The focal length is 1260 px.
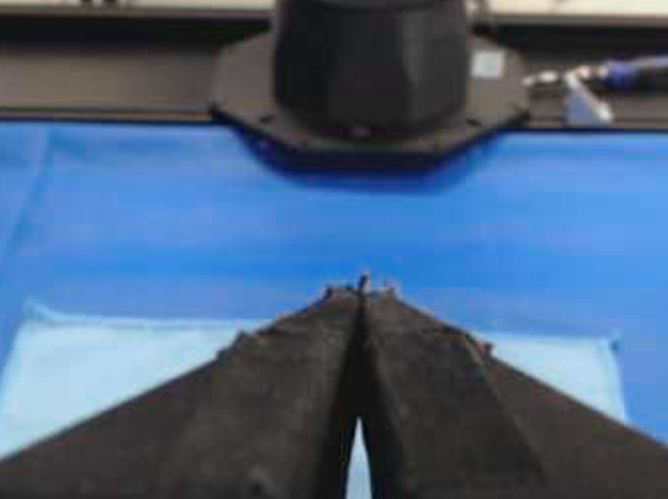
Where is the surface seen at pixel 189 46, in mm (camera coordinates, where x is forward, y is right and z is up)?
(887, -101, 142)

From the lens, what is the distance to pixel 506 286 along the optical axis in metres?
0.640

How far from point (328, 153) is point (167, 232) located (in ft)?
0.365

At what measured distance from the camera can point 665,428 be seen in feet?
0.476

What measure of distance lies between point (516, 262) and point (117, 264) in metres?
0.208

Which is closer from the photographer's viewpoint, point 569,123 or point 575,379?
point 575,379

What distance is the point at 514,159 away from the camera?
2.496 ft

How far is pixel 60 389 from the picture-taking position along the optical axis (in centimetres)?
14.2

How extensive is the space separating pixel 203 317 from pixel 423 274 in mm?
118

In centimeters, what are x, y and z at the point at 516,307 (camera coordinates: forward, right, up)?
(62.3, 9.0, -2.9)

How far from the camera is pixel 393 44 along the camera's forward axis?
2.325ft

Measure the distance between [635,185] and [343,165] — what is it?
0.171 meters

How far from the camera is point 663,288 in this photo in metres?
0.644

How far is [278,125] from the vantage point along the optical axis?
29.70 inches

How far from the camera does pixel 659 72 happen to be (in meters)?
0.846

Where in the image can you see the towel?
(104, 375)
